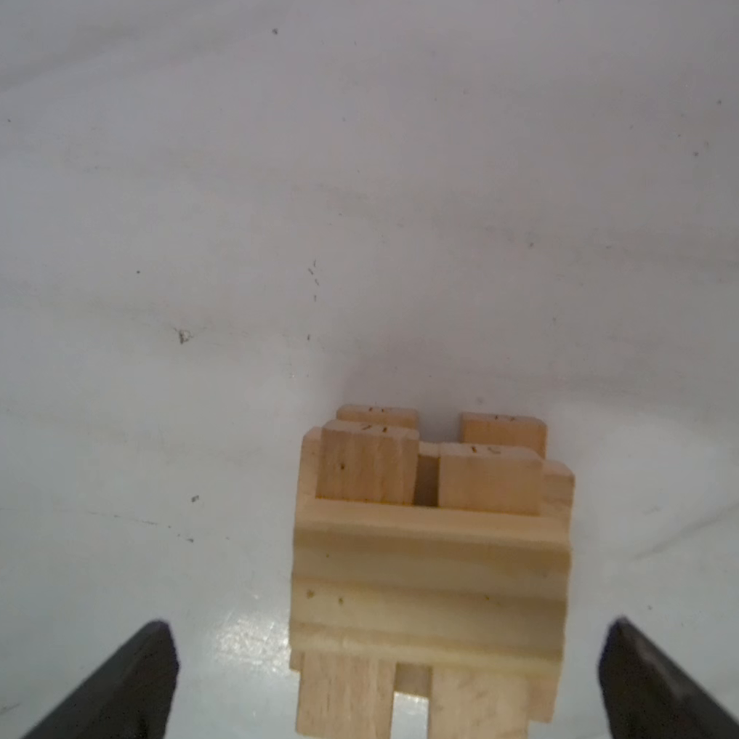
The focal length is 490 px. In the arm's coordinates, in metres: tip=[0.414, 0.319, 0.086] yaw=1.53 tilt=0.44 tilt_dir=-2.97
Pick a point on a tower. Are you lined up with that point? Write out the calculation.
Tower: pixel (429, 586)
Spot straight below the gripper: (385, 617)
Error right in the image ≈ 0.010 m
Error up in the image ≈ 0.006 m
Image right, in the arm's axes = (cos(yaw), sin(yaw)) = (cos(1.53), sin(1.53)) = (0.041, 0.999)
Image up, in the arm's axes = (-sin(yaw), cos(yaw)) = (-0.999, 0.041)
Move = error right * image right + error up * image up = 0.010 * (0.041, 0.999) + 0.006 * (-0.999, 0.041) = (-0.006, 0.010) m
Target = tip + move = (0.414, 0.319) + (-0.006, 0.010) = (0.408, 0.329) m
Length of the move = sqrt((-0.006)^2 + 0.010^2) = 0.012 m
Lined up (within 0.02 m)? 0.012 < 0.02, so yes
